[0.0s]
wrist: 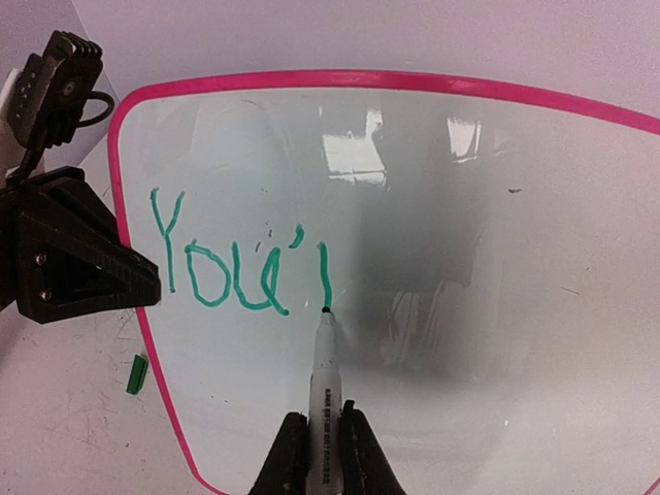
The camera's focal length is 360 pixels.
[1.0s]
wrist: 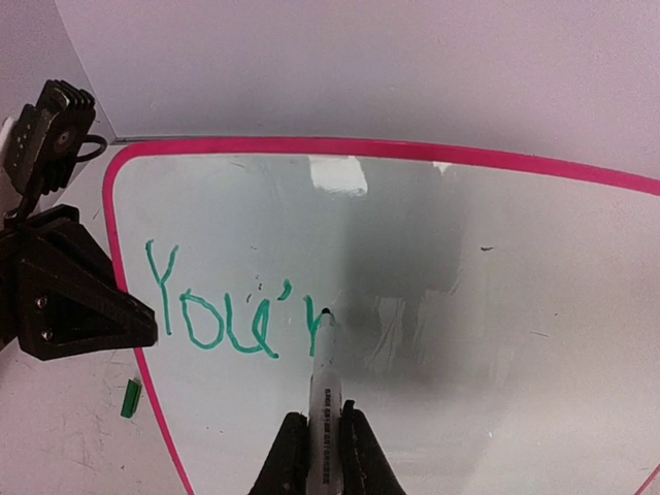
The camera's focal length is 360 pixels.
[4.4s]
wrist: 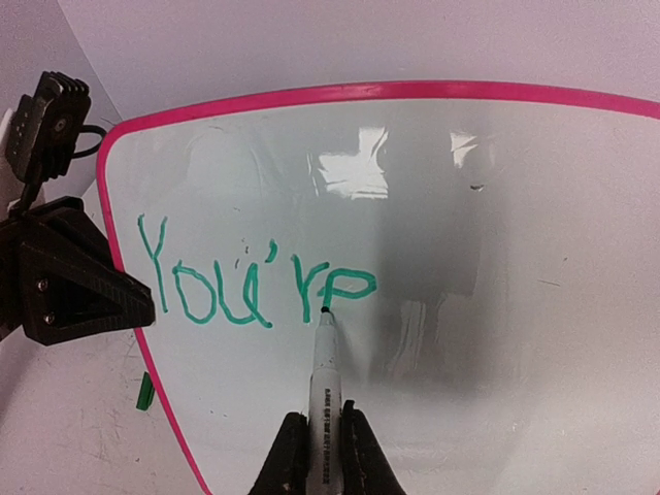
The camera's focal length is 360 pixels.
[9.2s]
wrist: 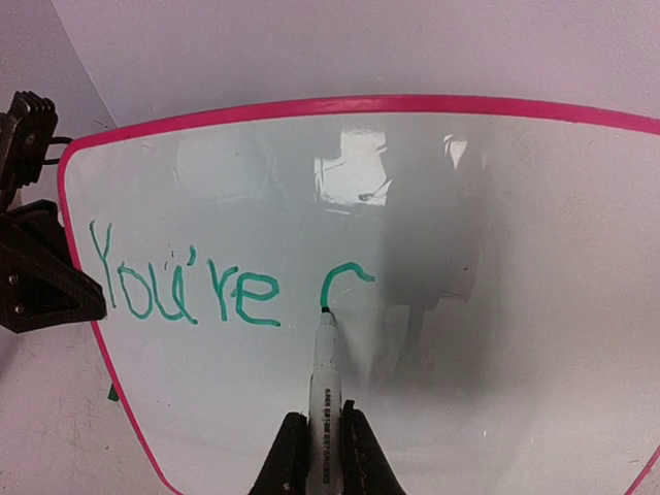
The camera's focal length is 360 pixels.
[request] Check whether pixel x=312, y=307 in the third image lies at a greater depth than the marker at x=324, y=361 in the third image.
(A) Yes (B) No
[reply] (A) Yes
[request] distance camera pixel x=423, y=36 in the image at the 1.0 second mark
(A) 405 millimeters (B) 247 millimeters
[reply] (A) 405 millimeters
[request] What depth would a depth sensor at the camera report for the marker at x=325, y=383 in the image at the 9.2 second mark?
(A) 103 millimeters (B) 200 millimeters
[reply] (A) 103 millimeters
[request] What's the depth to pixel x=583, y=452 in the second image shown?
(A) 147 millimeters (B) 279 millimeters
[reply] (A) 147 millimeters
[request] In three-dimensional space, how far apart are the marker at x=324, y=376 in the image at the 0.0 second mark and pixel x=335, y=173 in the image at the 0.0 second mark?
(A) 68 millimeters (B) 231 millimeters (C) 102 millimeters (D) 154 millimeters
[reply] (A) 68 millimeters
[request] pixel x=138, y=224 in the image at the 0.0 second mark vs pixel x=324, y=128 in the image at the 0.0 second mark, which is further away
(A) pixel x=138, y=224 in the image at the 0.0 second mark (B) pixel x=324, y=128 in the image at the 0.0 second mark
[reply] (A) pixel x=138, y=224 in the image at the 0.0 second mark
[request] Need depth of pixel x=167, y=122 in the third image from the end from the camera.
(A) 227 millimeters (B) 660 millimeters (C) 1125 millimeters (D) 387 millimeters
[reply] (B) 660 millimeters
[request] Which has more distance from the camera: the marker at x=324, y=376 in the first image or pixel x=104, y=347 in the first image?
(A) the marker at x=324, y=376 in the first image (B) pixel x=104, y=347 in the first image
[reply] (B) pixel x=104, y=347 in the first image
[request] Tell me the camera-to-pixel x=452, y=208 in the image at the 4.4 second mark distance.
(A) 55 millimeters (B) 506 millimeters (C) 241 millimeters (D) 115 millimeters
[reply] (D) 115 millimeters
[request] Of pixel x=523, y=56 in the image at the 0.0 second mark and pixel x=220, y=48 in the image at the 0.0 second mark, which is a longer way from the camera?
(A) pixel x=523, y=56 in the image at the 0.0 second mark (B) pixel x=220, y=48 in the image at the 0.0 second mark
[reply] (B) pixel x=220, y=48 in the image at the 0.0 second mark
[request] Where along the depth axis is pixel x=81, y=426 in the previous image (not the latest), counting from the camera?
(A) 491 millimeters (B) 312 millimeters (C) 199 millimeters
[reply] (B) 312 millimeters
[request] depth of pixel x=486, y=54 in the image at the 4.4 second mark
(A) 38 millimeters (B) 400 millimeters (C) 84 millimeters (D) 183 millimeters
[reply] (B) 400 millimeters
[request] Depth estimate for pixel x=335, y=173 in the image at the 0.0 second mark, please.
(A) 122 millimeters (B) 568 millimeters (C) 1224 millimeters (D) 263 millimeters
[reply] (A) 122 millimeters
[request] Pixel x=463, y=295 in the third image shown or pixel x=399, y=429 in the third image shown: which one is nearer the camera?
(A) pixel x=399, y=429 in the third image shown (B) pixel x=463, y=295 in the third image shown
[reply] (B) pixel x=463, y=295 in the third image shown
